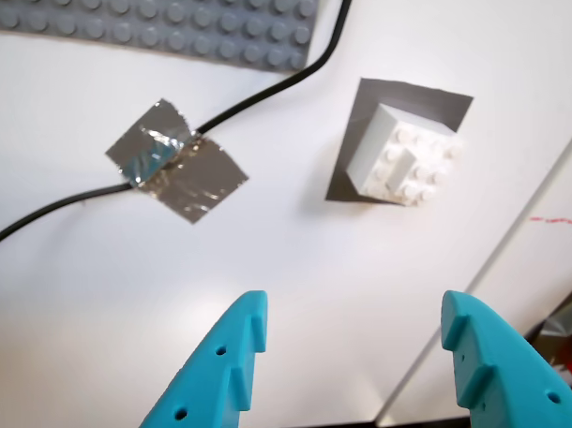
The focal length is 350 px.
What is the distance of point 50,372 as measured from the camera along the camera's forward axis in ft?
0.635

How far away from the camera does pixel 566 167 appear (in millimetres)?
170

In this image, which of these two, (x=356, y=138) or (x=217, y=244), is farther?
(x=217, y=244)

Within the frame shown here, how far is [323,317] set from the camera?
20.8cm

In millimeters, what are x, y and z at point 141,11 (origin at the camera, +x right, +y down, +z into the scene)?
(-41, -57, 103)

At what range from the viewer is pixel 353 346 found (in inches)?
9.15

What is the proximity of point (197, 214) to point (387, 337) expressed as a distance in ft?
0.517

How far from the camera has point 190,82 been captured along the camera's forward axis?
119 mm

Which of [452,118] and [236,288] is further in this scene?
[236,288]

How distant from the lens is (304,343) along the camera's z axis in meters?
0.222

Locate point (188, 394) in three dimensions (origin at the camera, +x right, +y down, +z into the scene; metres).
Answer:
(-0.021, 0.040, 0.075)

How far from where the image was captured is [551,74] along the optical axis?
14.2 cm

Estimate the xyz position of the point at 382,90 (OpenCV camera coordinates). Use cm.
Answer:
(3.4, -4.4, 13.2)

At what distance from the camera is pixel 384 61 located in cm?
12.7

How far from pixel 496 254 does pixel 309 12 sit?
16.2cm

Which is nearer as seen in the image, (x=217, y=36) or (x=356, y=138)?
(x=217, y=36)

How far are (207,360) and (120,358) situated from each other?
14.3 centimetres

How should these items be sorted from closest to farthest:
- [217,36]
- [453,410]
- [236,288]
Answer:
[217,36] < [236,288] < [453,410]

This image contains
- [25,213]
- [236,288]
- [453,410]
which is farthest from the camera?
[453,410]

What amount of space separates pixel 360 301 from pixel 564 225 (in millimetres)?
113

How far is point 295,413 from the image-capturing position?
0.934 feet

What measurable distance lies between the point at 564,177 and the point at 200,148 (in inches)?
6.62

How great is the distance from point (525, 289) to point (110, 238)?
0.239 meters
